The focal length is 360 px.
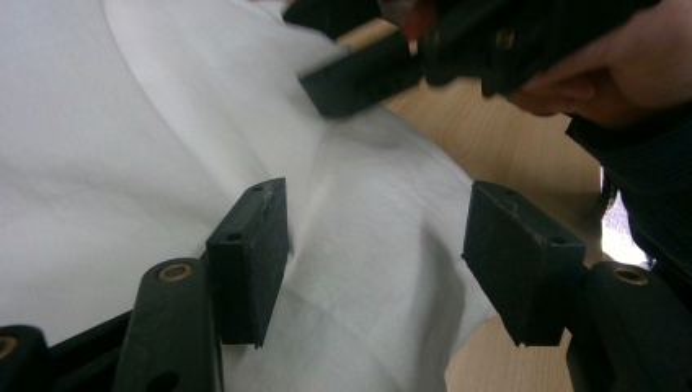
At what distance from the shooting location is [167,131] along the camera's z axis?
0.20 m

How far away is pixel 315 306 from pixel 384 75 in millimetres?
101

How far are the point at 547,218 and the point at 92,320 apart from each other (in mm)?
155

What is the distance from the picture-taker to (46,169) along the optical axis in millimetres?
174

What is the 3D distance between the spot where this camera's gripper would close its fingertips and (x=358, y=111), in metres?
0.05

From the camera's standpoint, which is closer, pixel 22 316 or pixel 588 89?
pixel 22 316

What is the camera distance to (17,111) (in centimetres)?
19.0

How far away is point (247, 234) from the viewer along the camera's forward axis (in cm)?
7.5

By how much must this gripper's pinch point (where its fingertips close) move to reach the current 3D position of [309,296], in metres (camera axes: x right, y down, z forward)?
(-0.026, 0.038, 0.048)

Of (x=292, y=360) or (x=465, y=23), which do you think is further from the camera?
(x=292, y=360)

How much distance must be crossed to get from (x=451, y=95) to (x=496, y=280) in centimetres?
28.0

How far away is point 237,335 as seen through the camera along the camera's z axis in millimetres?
78

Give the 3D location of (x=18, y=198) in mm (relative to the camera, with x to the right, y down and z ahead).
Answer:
(-152, 1, 163)

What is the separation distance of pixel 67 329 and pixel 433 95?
0.30 metres

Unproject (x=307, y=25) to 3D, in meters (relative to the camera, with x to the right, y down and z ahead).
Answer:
(-0.018, -0.079, 0.163)

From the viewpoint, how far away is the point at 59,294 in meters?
0.14

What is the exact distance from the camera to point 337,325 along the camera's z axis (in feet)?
0.50

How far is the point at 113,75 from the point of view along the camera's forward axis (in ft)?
0.72

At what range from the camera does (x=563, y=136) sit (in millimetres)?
333

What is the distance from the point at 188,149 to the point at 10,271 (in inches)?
3.66

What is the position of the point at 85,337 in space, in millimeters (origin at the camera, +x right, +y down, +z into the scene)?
(-47, 25, 63)

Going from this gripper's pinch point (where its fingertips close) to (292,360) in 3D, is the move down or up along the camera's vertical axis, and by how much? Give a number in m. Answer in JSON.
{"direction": "down", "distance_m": 0.058}

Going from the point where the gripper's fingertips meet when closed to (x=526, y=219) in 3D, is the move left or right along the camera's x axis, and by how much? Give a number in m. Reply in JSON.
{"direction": "right", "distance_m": 0.031}

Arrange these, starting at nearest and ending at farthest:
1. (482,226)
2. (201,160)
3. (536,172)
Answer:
(482,226) < (201,160) < (536,172)

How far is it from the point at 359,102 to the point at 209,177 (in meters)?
0.10

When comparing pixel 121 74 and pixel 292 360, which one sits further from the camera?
pixel 121 74

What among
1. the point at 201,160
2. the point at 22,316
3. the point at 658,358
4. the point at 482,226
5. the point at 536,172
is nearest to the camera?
the point at 658,358
